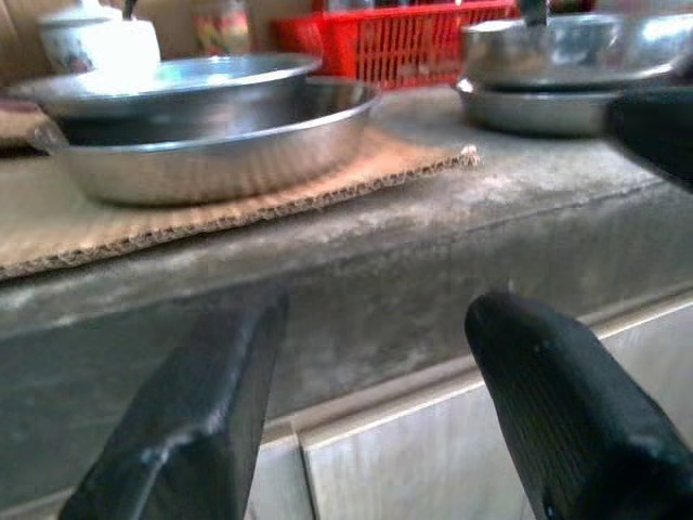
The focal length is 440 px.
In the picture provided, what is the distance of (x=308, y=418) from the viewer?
0.203 metres

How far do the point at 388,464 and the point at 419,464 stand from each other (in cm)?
2.3

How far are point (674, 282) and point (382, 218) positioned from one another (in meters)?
0.198

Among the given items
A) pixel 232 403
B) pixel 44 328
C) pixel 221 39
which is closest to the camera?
pixel 232 403

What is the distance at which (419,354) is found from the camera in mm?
209

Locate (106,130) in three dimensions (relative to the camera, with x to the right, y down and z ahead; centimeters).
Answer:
(-10.8, -5.7, 19.4)

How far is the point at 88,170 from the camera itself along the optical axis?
18.7cm

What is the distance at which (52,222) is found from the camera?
0.193 meters

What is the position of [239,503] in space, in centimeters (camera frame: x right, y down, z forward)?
(-1.7, 3.7, 6.7)

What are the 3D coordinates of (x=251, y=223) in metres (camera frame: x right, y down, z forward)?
(-0.043, -0.015, 0.192)

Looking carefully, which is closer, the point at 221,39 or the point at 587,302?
the point at 587,302

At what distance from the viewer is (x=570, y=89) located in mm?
273

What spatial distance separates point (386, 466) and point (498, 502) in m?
0.131

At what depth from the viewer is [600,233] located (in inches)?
8.45

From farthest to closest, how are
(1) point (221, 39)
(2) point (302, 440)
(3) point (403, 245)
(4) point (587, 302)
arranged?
(1) point (221, 39) > (4) point (587, 302) > (2) point (302, 440) > (3) point (403, 245)

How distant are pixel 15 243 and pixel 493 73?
0.285 m

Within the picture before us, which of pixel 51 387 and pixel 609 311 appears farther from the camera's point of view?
pixel 609 311

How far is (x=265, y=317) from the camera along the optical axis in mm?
82

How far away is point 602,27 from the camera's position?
10.07 inches

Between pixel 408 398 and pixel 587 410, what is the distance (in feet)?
0.552

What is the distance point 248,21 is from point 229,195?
501 mm

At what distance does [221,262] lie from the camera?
0.166 metres
